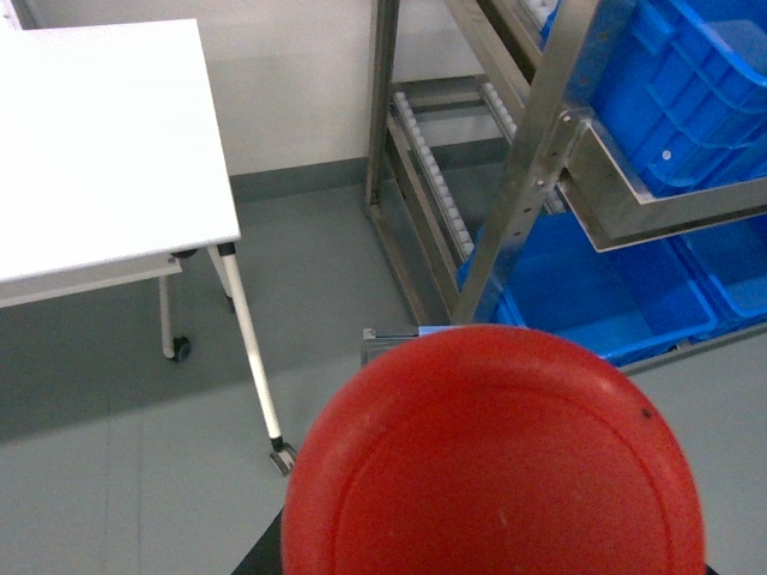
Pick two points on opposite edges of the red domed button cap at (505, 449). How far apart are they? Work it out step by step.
Actual size ~ 5.5 cm
Endpoints: (301, 449), (681, 449)
Size in pixels = 681 - 301 = 380 px
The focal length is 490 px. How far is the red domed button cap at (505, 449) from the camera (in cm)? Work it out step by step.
Distance = focal length * actual size / size in pixels = 490 * 5.5 / 380 = 7.1 cm
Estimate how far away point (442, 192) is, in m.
1.202
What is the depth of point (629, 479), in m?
0.066
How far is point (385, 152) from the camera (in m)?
1.310
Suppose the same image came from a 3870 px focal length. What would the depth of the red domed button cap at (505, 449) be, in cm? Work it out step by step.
Distance = focal length * actual size / size in pixels = 3870 * 5.5 / 380 = 56.0 cm
